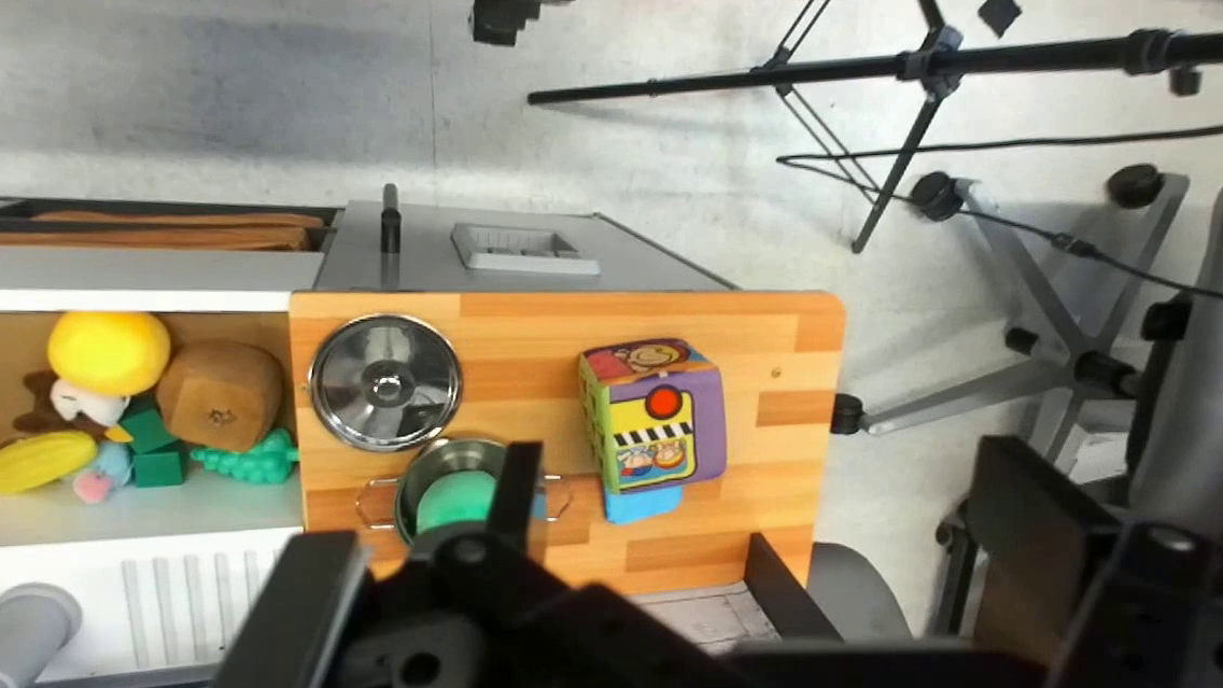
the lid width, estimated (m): 0.096
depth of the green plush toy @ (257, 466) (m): 0.593
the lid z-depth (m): 0.525
